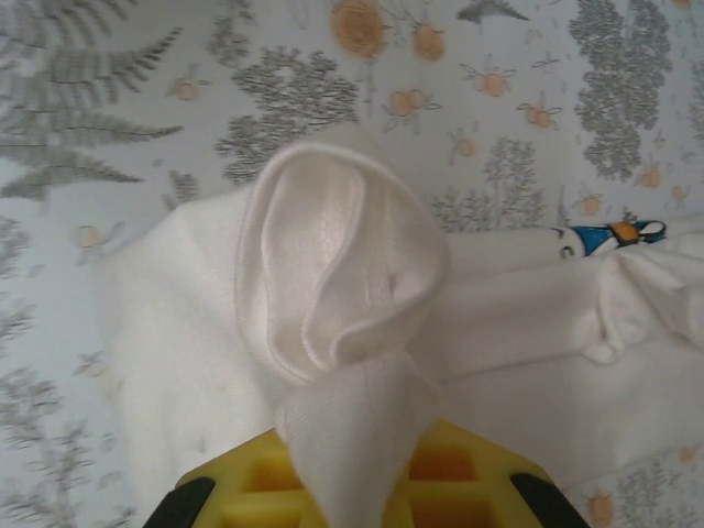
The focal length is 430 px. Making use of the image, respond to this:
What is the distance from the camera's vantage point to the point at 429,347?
0.207 m

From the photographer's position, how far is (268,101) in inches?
7.67

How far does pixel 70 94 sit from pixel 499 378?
0.768 feet

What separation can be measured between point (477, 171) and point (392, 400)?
18.8 centimetres

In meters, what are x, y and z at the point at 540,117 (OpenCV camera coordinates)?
(0.108, -0.085, 0.249)

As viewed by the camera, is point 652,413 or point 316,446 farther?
point 652,413

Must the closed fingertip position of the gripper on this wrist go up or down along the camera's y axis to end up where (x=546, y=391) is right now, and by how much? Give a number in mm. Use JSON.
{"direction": "down", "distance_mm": 34}

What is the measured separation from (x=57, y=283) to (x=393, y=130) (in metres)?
0.162

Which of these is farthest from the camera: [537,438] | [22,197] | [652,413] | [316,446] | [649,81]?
[649,81]

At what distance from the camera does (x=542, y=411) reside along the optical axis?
23.3 centimetres

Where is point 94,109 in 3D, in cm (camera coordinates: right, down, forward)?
(-10.5, -6.2, 17.1)

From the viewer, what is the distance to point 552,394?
9.22 inches

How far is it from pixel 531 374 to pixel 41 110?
0.839 feet

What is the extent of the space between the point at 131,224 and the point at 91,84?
0.058 meters

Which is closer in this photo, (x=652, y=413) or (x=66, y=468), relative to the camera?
(x=66, y=468)

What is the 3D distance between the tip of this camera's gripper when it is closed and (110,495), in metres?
0.135

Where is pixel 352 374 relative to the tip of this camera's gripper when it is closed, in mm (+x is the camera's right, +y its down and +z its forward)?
(-2, -17, -23)

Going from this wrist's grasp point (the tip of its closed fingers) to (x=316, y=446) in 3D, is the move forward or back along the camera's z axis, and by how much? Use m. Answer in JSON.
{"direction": "back", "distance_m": 0.030}

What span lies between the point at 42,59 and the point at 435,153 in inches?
6.88

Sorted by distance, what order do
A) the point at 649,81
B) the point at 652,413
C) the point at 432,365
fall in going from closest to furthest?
the point at 432,365 → the point at 652,413 → the point at 649,81

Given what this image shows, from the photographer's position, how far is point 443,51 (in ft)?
0.748

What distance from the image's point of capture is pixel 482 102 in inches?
9.25

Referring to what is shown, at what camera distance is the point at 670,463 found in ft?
0.903

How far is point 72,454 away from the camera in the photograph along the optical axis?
0.537ft

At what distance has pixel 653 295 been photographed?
23.1 centimetres

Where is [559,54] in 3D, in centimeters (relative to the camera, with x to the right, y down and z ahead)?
(12.3, -12.6, 25.6)

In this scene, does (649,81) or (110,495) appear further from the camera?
(649,81)
